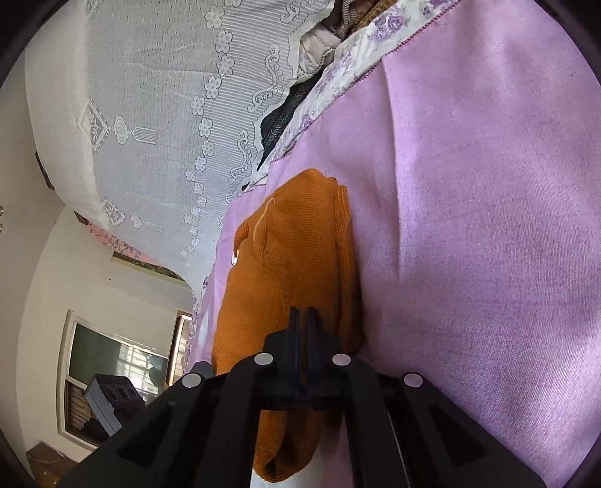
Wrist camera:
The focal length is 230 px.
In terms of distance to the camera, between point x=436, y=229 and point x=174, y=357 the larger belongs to point x=174, y=357.
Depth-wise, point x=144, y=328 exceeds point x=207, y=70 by 112 cm.
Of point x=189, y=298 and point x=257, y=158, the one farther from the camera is point x=189, y=298.
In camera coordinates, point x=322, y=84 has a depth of 23 cm.
